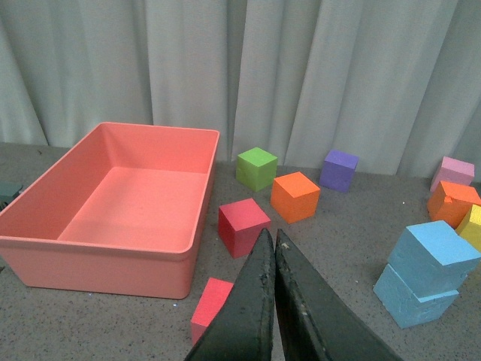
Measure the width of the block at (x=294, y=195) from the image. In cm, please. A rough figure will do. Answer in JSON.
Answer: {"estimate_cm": 9}
